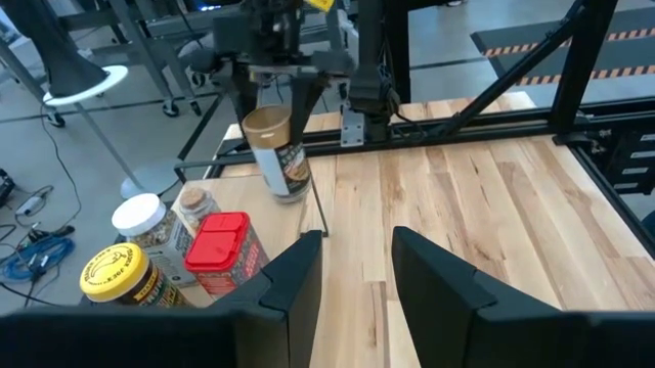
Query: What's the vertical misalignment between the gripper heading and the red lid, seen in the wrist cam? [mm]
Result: down by 98
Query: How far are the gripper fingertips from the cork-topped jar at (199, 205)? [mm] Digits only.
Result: 317
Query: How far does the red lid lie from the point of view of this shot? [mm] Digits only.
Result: 287
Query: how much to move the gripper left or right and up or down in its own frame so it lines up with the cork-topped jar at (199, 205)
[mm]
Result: left by 162 and down by 95
